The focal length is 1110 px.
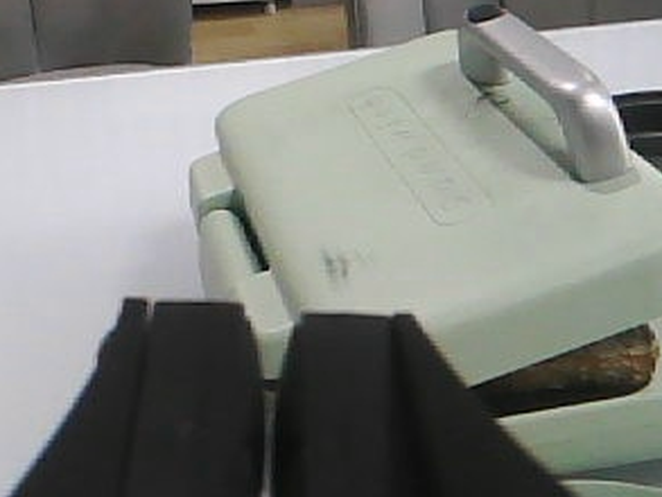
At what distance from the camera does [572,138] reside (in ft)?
1.505

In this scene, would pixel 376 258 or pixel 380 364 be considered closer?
pixel 380 364

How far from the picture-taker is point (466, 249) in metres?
0.444

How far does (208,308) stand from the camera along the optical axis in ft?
0.371

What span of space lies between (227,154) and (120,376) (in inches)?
18.70

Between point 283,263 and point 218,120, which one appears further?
point 218,120

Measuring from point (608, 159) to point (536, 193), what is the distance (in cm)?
3.2

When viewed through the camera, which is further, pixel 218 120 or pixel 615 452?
pixel 218 120

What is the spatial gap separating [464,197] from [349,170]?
0.065 m

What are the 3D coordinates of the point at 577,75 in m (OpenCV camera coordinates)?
(0.103, -0.073, 0.466)

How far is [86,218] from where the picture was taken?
0.706m

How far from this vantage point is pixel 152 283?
0.637 meters

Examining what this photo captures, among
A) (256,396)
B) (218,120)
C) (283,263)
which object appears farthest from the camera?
(218,120)

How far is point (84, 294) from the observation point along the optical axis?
0.628m

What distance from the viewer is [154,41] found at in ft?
5.733

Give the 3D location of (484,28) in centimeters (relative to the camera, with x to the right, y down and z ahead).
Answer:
(7.4, -10.5, 52.5)

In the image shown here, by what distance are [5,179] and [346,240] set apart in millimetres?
370

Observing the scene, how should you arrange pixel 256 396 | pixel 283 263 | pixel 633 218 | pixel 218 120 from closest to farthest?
pixel 256 396
pixel 633 218
pixel 283 263
pixel 218 120

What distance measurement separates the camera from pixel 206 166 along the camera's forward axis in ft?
1.887

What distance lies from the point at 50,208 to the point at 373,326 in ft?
2.070

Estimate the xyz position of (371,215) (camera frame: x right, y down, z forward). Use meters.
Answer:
(0.017, -0.014, 0.479)

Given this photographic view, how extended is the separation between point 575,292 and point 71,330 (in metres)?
0.290

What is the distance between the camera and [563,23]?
1.472 meters
